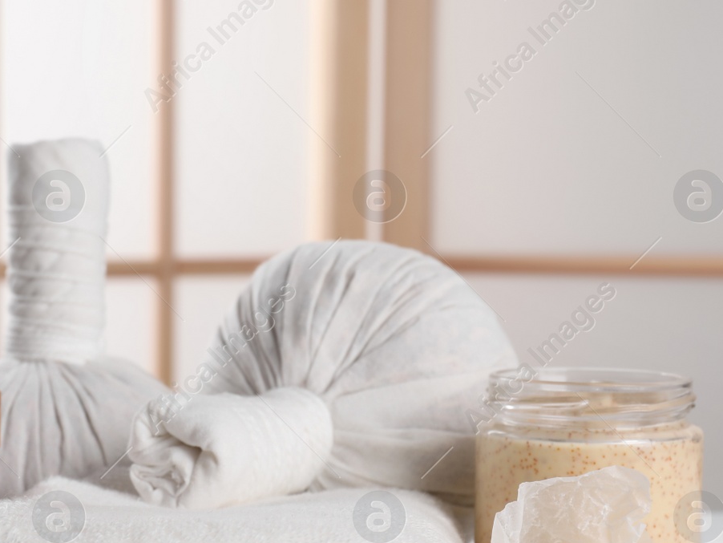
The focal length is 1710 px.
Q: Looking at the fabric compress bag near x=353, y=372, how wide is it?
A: approx. 0.099 m
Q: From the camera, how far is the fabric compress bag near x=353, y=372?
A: approx. 0.692 m
